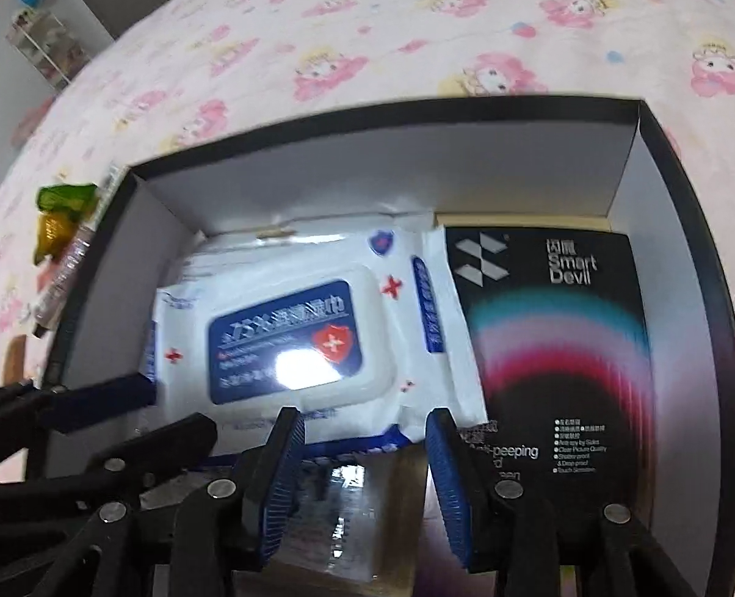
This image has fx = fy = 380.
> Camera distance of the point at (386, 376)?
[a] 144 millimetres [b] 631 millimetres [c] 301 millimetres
a
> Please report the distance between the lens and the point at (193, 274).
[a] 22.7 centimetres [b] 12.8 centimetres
a
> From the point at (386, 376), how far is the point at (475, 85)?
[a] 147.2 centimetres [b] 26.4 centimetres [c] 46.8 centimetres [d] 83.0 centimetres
b
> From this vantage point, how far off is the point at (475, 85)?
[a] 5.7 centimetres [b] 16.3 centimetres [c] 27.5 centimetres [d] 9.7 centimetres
c
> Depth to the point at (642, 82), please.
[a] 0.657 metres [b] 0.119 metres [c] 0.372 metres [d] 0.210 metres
d
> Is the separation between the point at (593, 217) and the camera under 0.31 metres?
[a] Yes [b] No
a
